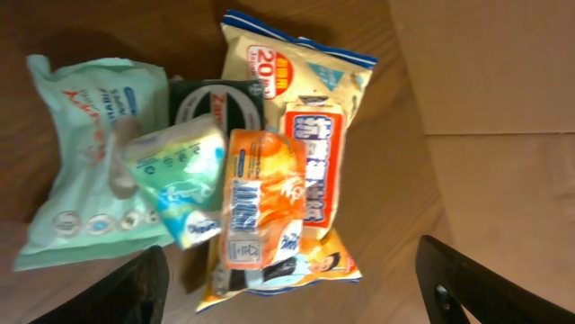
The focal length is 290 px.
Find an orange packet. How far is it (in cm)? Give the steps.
Pixel: (260, 202)
Edges: (259, 268), (268, 132)
Apparent span = √((268 - 259)² + (268 - 132)²) = 136 px
Real span ≈ 7.6 cm
Depth = focal length × real span / apparent span = 290 × 7.6 / 136 = 16.2 cm
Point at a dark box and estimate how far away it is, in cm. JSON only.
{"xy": [216, 103], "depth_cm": 17.0}
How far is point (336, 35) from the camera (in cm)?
31.0
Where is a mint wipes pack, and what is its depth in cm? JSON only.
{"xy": [86, 162], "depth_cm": 15.9}
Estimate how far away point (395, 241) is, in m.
0.380
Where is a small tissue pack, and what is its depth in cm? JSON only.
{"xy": [175, 180], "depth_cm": 15.6}
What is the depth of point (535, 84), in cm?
32.3
